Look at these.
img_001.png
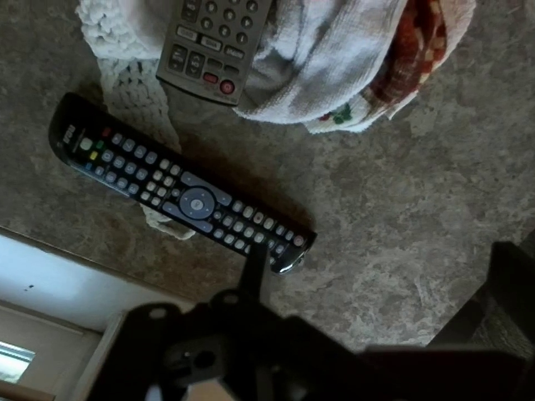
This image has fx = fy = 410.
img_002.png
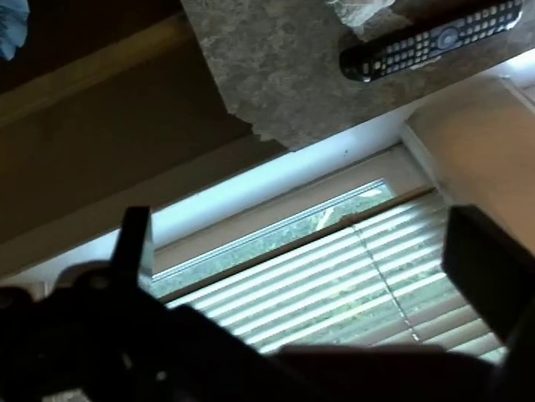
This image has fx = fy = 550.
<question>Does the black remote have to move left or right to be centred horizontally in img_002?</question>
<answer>Left.</answer>
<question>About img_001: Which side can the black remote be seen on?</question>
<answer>Left.</answer>
